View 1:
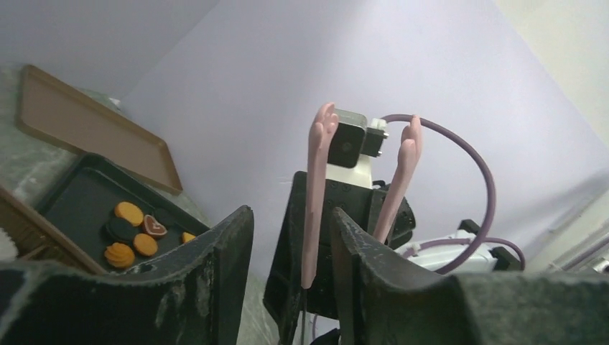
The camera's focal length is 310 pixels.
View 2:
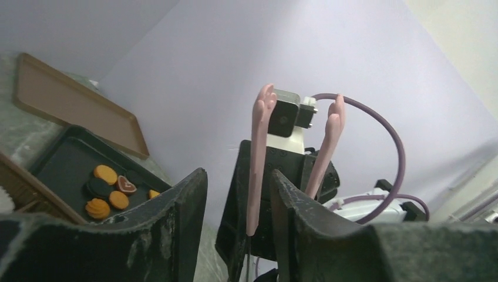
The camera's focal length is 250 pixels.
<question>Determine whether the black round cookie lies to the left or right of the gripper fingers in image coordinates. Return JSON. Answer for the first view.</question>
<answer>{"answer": "left"}</answer>
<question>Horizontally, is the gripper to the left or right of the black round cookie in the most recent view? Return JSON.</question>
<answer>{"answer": "right"}</answer>
